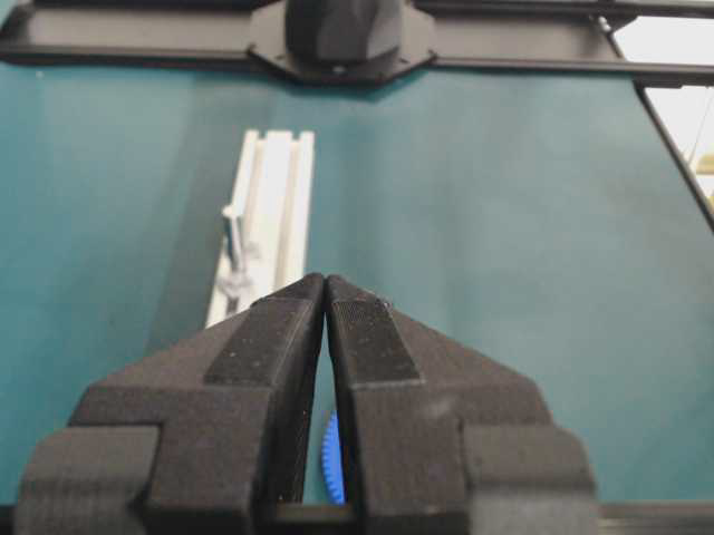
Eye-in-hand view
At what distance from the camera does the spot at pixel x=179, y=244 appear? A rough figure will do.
roughly 0.50 m
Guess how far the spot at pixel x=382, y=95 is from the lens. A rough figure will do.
roughly 0.66 m
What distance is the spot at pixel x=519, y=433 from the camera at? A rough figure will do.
roughly 0.09 m
